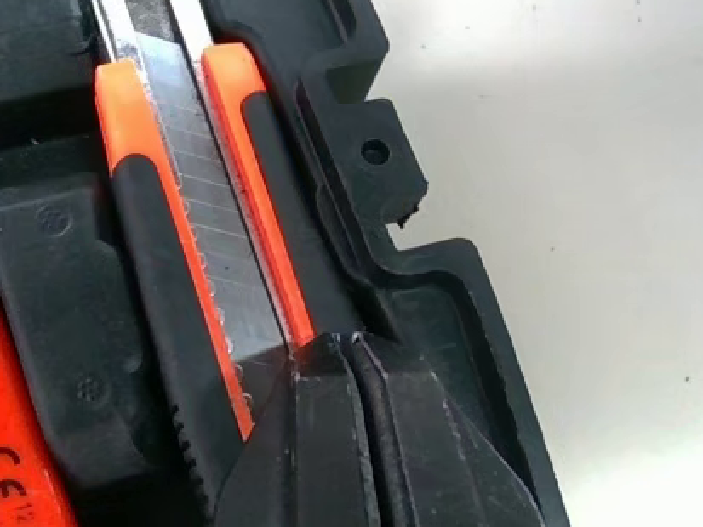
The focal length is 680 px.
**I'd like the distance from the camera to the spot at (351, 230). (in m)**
about 0.110 metres

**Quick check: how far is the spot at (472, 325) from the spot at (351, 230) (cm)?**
about 2.4 centimetres

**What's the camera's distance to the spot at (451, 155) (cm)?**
about 14.2 centimetres

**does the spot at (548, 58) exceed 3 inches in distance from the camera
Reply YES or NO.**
YES

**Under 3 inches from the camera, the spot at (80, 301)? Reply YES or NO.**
NO

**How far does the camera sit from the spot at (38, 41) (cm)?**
about 11.8 centimetres

